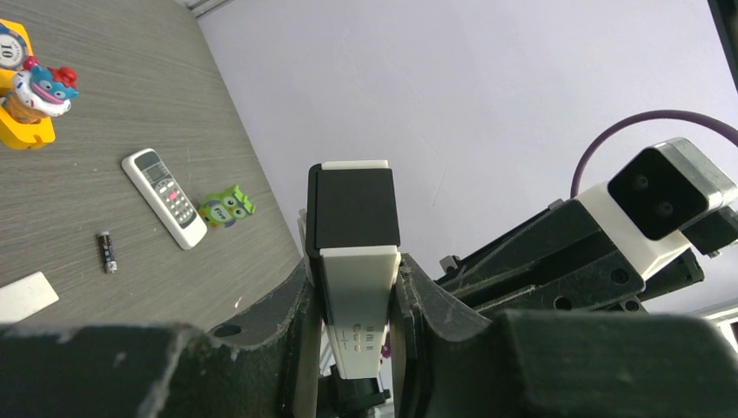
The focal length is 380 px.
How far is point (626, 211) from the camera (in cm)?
21.4
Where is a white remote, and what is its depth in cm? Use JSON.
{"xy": [144, 167], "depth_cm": 45.6}
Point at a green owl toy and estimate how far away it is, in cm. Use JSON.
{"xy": [226, 206], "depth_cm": 54.5}
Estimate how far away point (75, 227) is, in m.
0.36
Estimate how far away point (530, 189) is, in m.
0.79
